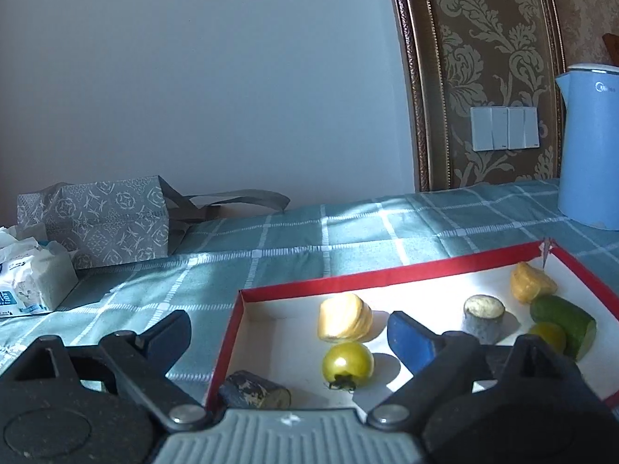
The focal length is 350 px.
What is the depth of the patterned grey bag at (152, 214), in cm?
48.2
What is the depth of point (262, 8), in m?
0.606
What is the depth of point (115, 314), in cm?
35.3
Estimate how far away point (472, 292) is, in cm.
28.2
